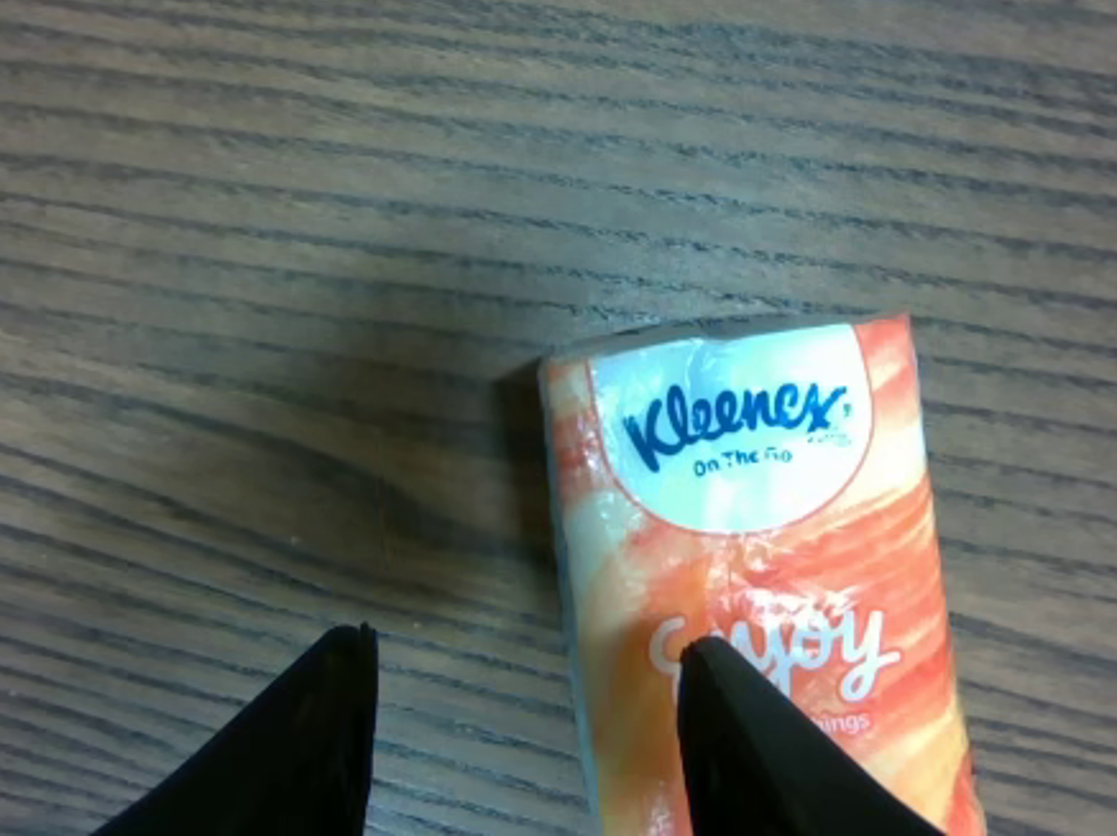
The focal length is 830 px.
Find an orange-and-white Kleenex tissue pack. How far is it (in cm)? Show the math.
Position in the image: (745, 499)
Opposite edges: (569, 609), (938, 568)
Span in pixels = √((938 − 569)² + (609 − 568)²) = 371 px
Real span ≈ 4.9 cm
Depth = focal length × real span ÷ span in pixels = 830 × 4.9 ÷ 371 = 11.0 cm
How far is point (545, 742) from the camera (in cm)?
13.2
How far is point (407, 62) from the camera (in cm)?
13.6
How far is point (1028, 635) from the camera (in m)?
0.14
